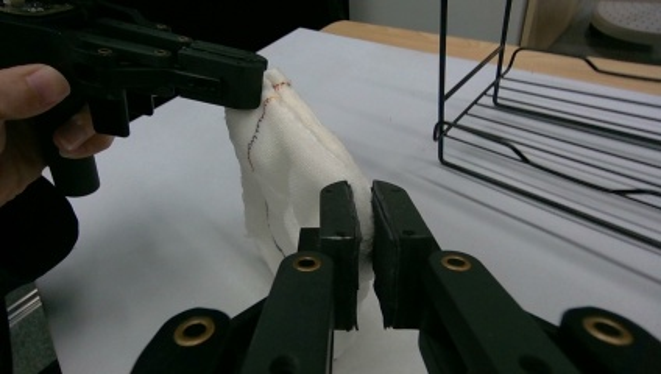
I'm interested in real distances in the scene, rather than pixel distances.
distance the spot at x=543, y=25 to the spot at x=639, y=128 = 1395 millimeters
more remote of the spot at x=95, y=342 and the spot at x=543, y=25 = the spot at x=543, y=25
the spot at x=537, y=55 distance from the spot at x=95, y=342 = 562 millimeters
